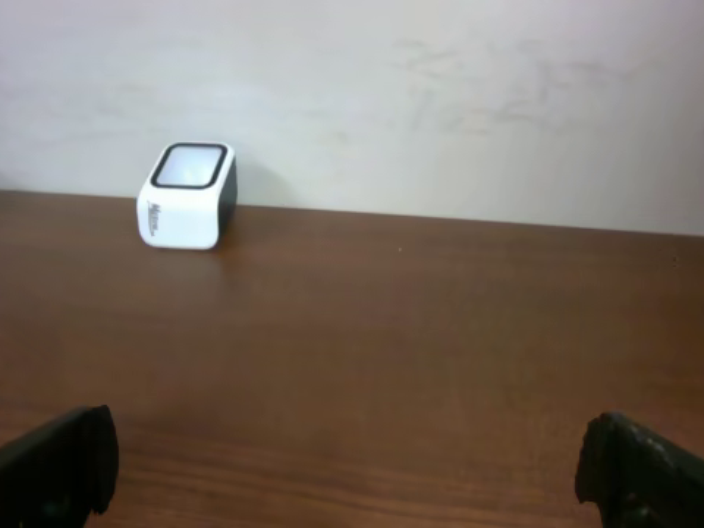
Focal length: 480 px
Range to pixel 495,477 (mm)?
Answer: 286 millimetres
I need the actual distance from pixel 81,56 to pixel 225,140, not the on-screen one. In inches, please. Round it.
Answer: 8 inches
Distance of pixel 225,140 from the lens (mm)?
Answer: 608 millimetres
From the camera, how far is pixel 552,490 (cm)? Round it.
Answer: 28 centimetres
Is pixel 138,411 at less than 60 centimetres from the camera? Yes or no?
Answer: yes
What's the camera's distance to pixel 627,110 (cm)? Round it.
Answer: 54 centimetres
